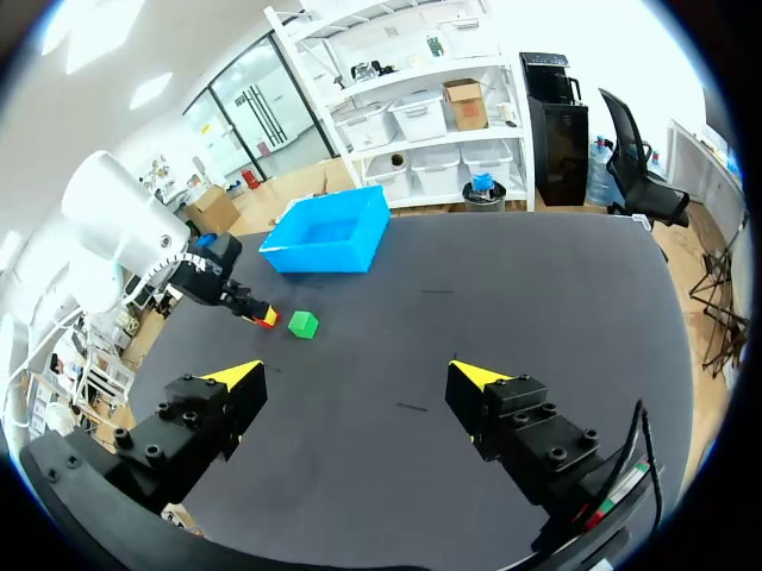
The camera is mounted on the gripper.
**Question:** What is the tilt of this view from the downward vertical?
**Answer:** 45°

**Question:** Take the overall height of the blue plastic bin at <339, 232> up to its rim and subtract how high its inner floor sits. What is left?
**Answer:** 6.8 centimetres

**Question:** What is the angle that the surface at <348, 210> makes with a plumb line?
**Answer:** 5°

